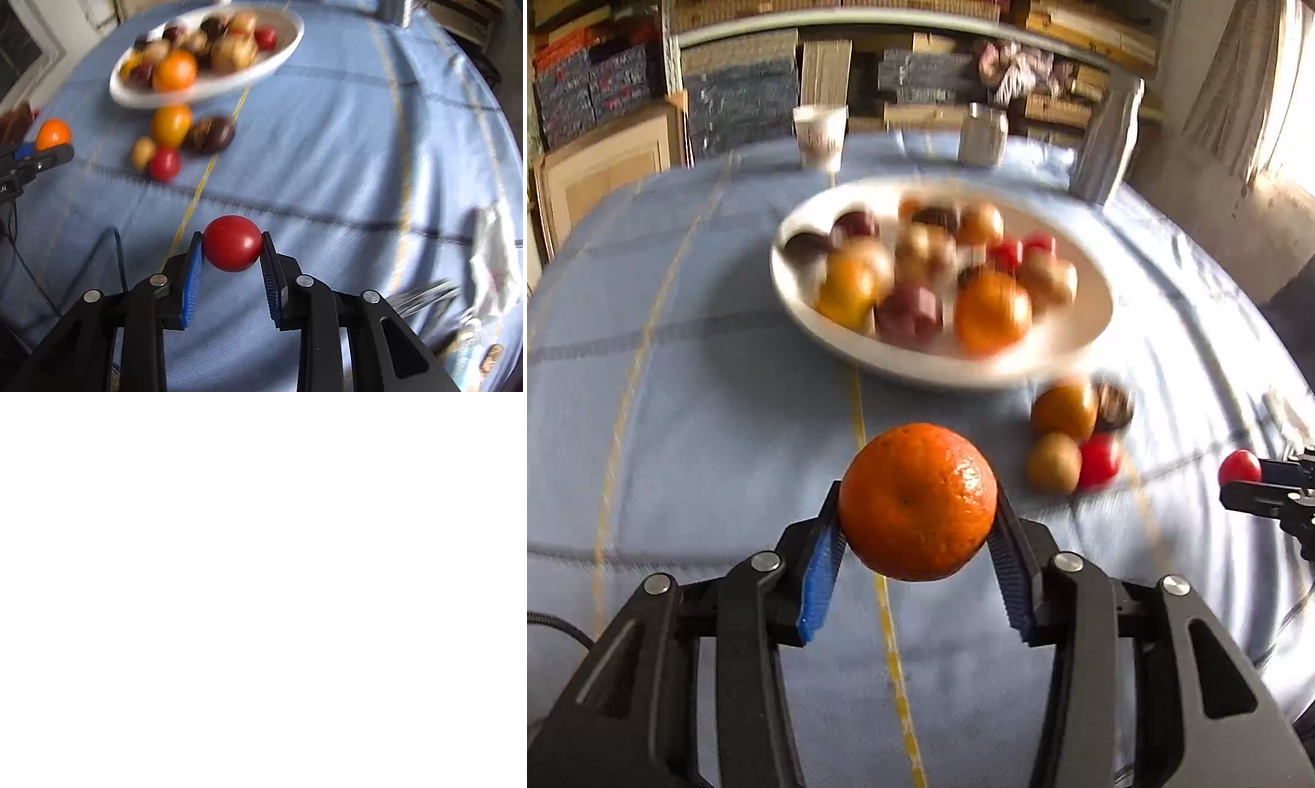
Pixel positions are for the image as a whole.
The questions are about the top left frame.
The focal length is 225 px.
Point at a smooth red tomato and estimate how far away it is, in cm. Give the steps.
Pixel: (233, 243)
Edges: (203, 243), (262, 243)
Size in pixels = 262 − 203 = 59 px
Physical size ≈ 3.0 cm
Distance = focal length × physical size ÷ size in pixels = 225 × 3.0 ÷ 59 = 11.4 cm
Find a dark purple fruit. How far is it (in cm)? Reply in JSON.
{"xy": [212, 135], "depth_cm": 17.4}
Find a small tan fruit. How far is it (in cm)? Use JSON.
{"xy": [143, 152], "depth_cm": 18.3}
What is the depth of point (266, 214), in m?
0.15
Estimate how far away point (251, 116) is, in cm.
20.1
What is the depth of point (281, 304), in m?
0.07
